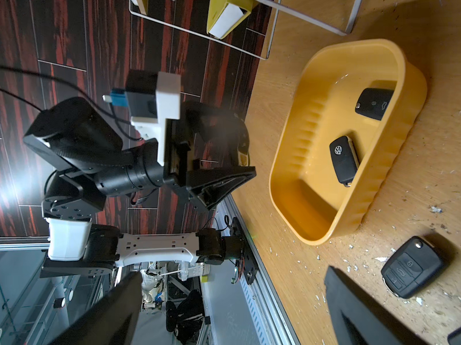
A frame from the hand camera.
What advance is still needed to bring the fingertips level with the car key at (415, 263), in m? -> 0.07 metres
Is the car key at (415, 263) on the gripper's right or left side? -> right
